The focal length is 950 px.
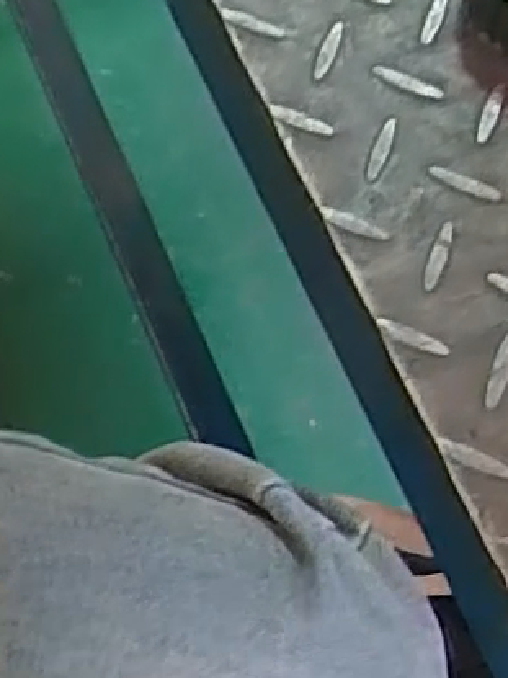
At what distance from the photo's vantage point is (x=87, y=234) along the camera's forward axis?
0.990 metres

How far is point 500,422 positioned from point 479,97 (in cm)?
11.0

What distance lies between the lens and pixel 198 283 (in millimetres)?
1045

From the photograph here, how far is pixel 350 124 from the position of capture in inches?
12.24

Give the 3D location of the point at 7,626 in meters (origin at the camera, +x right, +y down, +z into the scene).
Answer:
(-0.049, 0.057, 0.181)

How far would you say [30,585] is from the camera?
0.609ft

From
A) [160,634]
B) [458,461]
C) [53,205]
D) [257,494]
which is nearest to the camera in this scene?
[160,634]

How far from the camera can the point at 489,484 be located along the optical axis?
0.265 meters

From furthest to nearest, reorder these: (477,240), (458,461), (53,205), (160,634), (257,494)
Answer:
(53,205), (477,240), (458,461), (257,494), (160,634)

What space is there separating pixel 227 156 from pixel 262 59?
742mm

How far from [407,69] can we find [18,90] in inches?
34.81

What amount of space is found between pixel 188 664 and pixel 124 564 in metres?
0.026

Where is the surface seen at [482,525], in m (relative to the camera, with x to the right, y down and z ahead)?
(0.062, 0.051, 0.262)

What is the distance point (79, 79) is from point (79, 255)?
25.4 centimetres

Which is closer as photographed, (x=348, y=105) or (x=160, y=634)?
(x=160, y=634)

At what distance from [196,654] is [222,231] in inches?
35.10

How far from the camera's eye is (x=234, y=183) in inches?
41.22

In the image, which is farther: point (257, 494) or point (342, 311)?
point (342, 311)

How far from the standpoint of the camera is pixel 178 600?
0.185 meters

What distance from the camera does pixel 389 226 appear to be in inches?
11.75

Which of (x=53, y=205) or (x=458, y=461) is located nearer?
(x=458, y=461)

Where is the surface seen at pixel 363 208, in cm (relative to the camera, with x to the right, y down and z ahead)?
(3.3, -3.9, 30.0)

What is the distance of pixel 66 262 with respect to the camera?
1.018 metres
